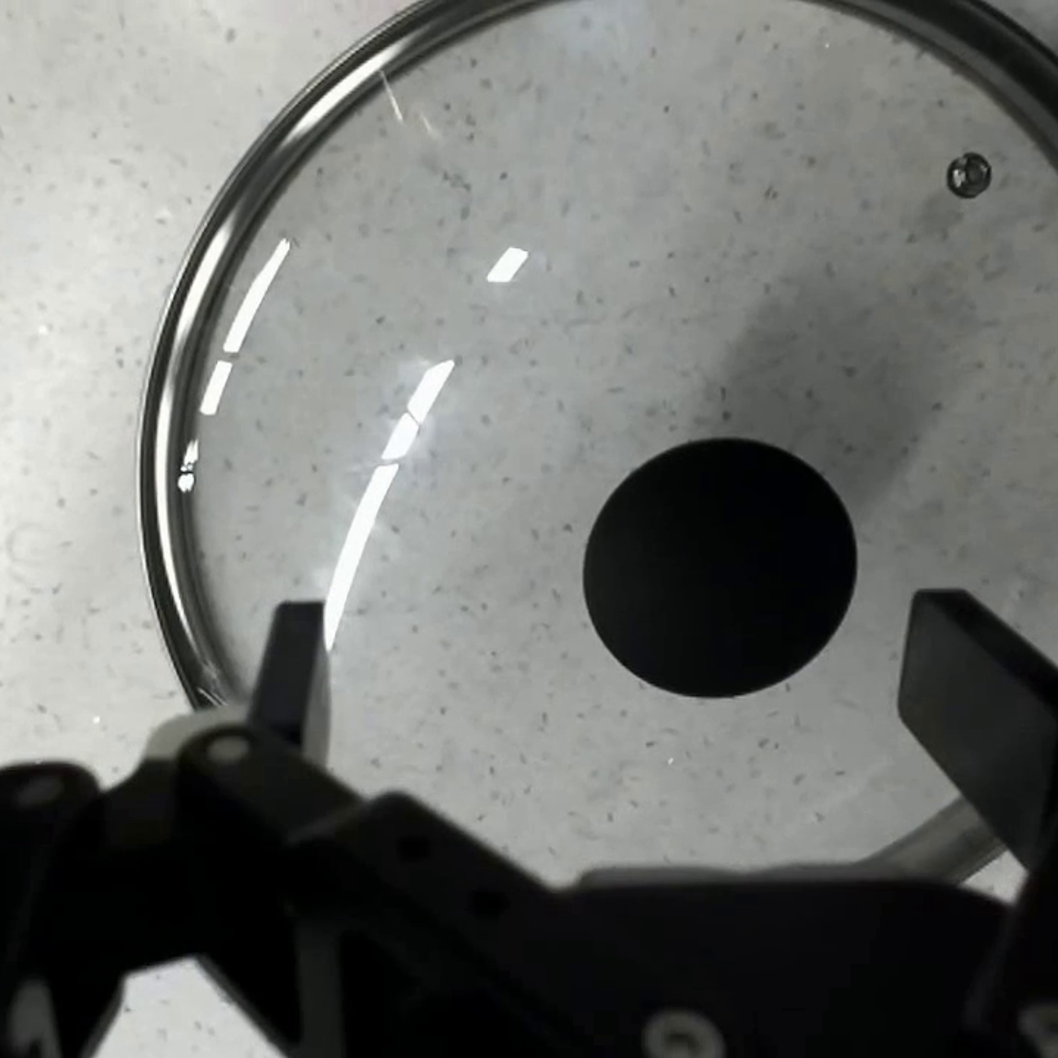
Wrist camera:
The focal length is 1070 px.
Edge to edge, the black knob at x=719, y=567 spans 0.06 meters.
